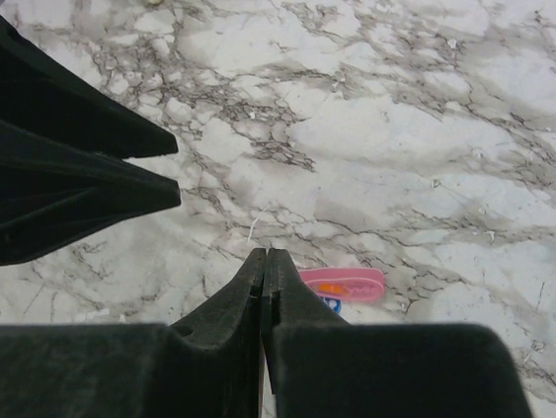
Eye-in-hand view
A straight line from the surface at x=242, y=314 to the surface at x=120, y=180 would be 103mm long.
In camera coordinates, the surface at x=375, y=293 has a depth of 283mm.
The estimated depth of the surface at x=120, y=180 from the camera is 162mm.
